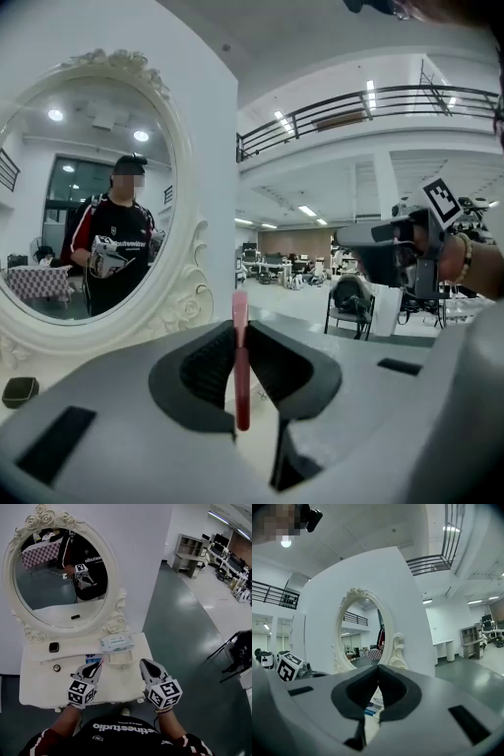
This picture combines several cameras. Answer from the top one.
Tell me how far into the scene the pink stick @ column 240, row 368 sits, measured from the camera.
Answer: That's 91 millimeters.
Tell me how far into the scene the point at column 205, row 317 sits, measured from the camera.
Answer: That's 378 millimeters.
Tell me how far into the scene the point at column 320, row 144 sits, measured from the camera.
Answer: That's 1861 millimeters.
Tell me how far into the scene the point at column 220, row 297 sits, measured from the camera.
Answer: That's 484 millimeters.
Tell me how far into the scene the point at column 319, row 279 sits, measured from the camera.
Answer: That's 5134 millimeters.
